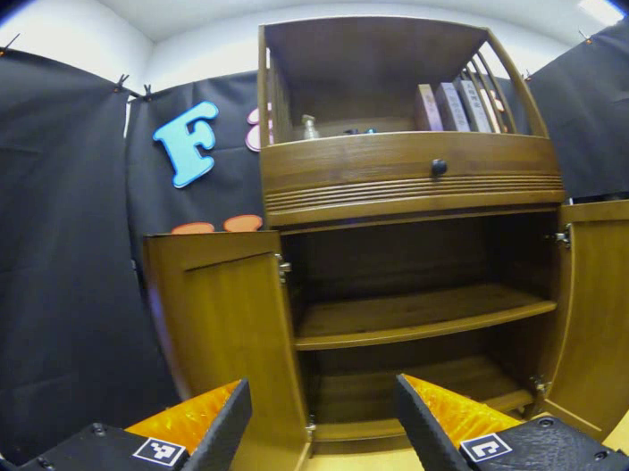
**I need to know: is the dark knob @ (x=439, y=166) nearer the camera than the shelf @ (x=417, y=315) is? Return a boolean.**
true

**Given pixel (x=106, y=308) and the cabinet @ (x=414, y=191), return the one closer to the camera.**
It's the cabinet @ (x=414, y=191).

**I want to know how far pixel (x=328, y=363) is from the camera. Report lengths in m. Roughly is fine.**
The depth is 0.74 m.

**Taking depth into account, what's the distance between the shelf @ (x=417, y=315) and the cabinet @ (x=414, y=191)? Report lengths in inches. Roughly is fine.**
Somewhere around 11 in.

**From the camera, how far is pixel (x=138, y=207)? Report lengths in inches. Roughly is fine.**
I'd estimate 33 in.

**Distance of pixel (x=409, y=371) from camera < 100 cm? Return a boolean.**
true

